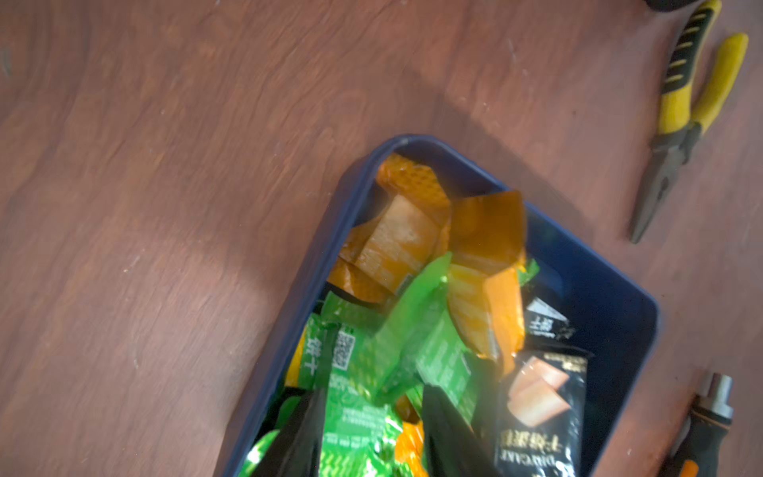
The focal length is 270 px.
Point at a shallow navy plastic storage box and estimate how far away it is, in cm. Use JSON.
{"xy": [613, 313], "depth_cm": 16.4}
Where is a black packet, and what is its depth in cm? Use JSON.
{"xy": [539, 431], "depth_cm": 13.3}
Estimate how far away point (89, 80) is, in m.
0.112
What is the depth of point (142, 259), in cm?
12.6
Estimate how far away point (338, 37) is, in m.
0.136
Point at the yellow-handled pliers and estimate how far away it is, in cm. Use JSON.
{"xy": [684, 121], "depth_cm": 19.5}
